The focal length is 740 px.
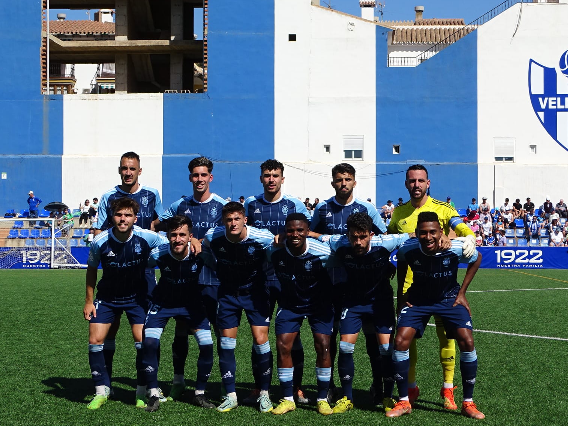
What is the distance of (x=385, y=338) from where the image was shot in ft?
22.0

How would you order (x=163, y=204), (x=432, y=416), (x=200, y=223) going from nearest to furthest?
(x=432, y=416) < (x=200, y=223) < (x=163, y=204)

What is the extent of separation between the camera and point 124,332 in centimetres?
1130

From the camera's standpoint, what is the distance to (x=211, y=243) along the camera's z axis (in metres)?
6.94

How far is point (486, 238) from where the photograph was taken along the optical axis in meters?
28.5

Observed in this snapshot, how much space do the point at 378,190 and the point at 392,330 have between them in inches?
1137

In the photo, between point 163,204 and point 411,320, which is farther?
point 163,204

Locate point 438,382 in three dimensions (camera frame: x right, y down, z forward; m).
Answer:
(1.63, 1.79, 7.78)

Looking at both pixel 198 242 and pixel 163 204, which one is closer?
pixel 198 242

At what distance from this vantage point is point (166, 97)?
35.4 m

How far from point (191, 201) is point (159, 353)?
1605 millimetres

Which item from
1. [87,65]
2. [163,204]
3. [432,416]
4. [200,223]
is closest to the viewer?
[432,416]

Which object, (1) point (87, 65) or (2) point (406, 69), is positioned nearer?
(2) point (406, 69)

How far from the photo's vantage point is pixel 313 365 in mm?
8669

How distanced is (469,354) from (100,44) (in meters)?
34.8

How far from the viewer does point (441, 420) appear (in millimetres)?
6286

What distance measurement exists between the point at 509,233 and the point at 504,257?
424cm

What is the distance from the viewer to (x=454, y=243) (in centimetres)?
646

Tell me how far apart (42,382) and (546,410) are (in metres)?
4.99

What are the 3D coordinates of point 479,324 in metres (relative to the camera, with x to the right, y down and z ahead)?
(3.12, 1.78, 11.72)

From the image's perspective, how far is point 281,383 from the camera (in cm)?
671

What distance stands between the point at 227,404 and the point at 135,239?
1.77 meters

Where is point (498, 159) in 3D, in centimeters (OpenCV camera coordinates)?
(1030, -259, 3521)
